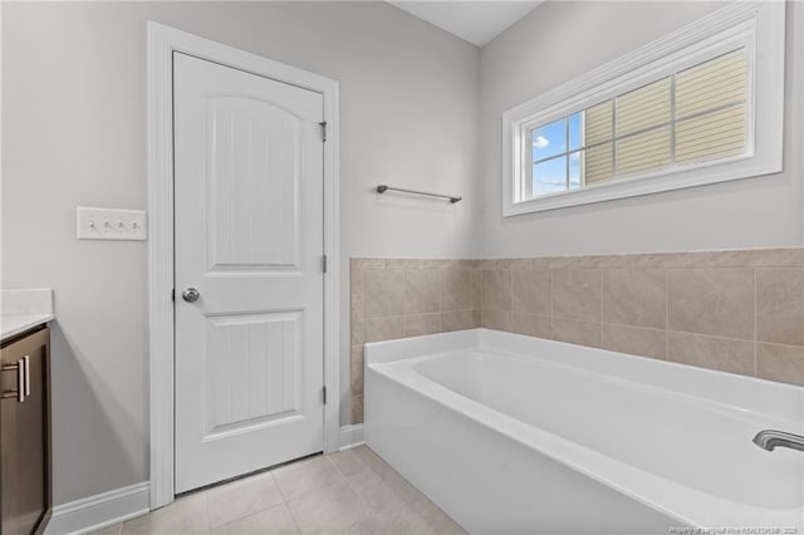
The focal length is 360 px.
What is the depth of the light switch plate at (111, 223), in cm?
145.6
